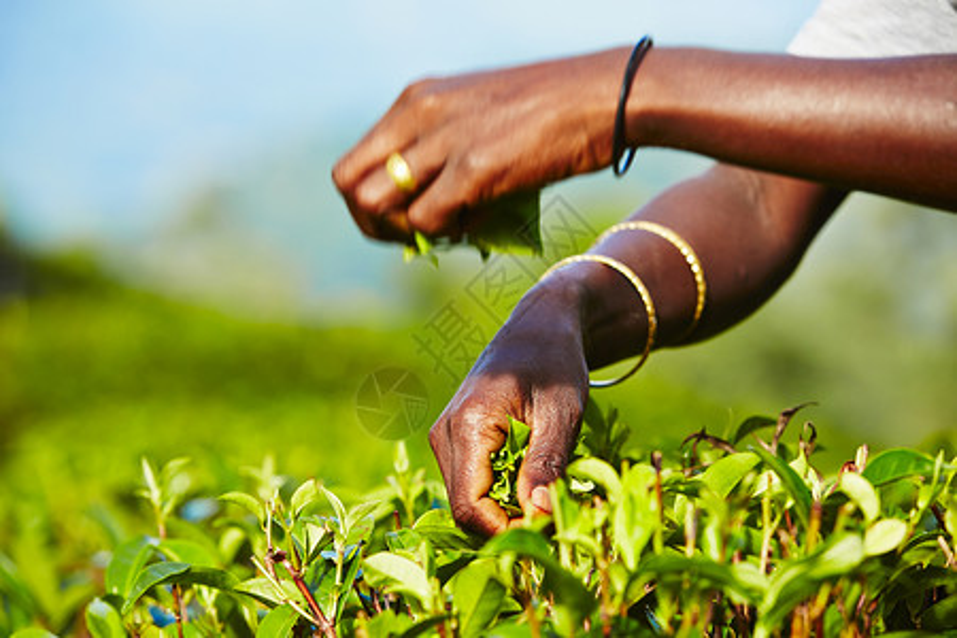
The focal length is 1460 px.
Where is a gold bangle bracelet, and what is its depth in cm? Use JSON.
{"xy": [641, 292], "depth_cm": 81.1}
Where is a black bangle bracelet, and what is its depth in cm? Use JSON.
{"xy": [622, 109], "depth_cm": 59.8}
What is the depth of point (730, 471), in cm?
62.9
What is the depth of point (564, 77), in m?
0.60
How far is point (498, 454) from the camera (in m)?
0.68
